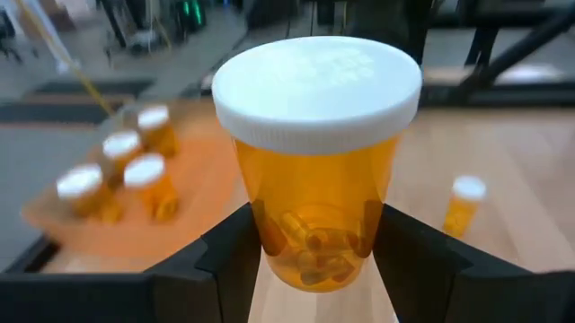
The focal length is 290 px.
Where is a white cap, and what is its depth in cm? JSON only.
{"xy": [316, 94], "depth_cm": 5.5}
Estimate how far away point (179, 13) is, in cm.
385.9
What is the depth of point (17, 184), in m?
1.928
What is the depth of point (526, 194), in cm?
32.9
